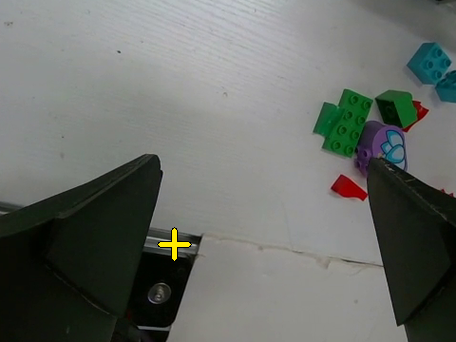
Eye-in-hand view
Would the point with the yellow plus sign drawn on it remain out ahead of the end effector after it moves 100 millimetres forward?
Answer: no
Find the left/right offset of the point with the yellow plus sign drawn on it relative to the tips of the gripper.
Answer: left: 87 millimetres
